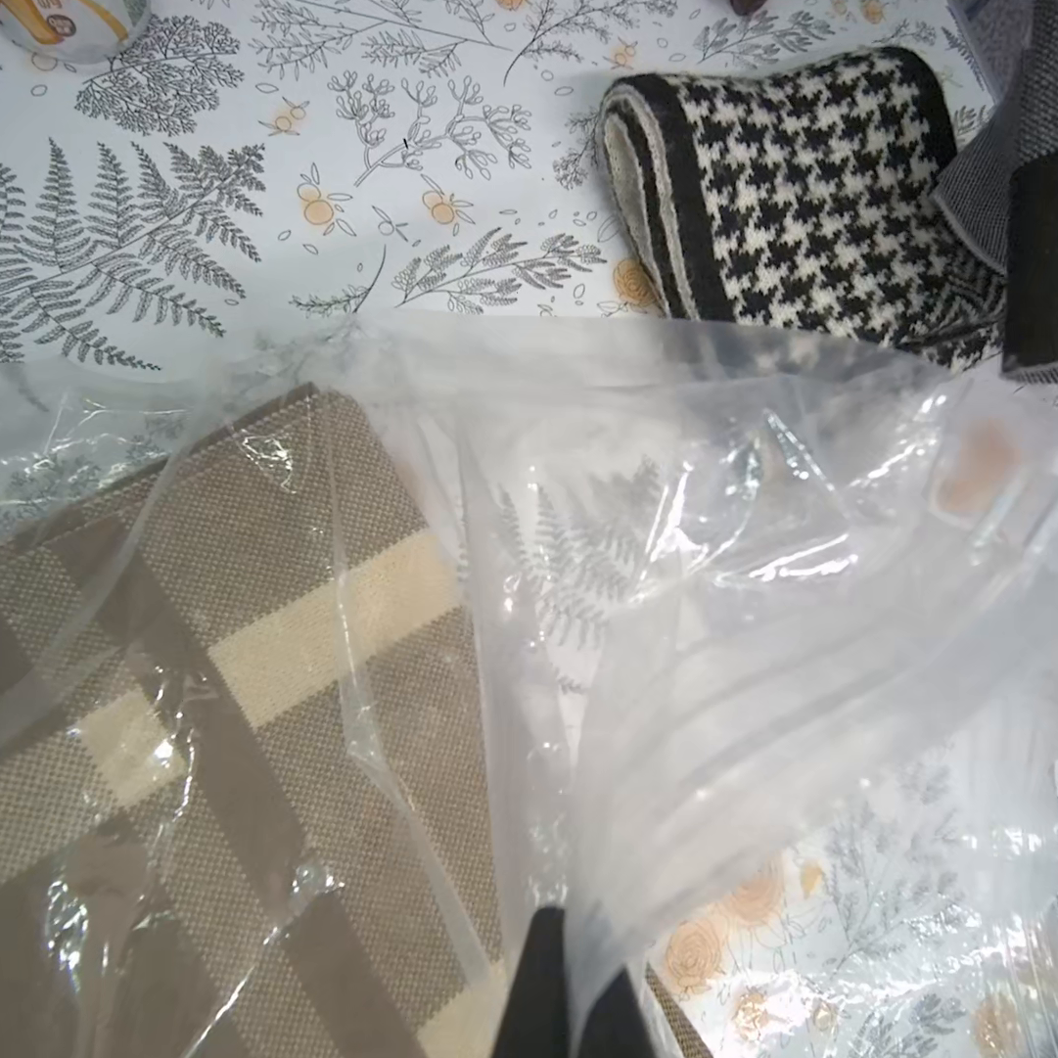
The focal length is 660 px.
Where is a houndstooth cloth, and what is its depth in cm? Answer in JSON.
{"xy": [775, 177], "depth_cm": 33.4}
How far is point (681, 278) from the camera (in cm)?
31.7
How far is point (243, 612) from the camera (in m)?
0.236
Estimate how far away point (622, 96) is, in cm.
31.2
